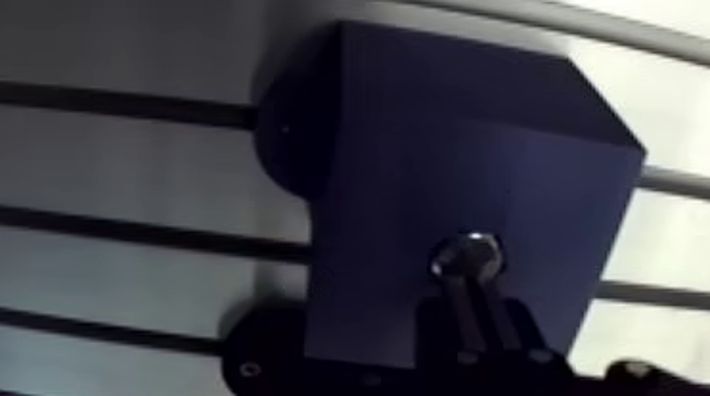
1. From where this photo was taken, how far away is the slotted table located at (10, 58), in metres? Tell me briefly.
Looks like 0.223 metres.
2. Find the depth of the blue block located at (450, 155). Measure in metres. Tell me briefly.
It's 0.168 metres away.
3. Tell me how far into the scene the spot at pixel (96, 358) sits, measured from the camera. Measure in metres. Tell me briefly.
The spot at pixel (96, 358) sits about 0.289 metres away.
4. In the actual world, the blue block located at (450, 155) is how far from the slotted table located at (10, 58), in metres? Tell me briefly.
Straight line: 0.152 metres.
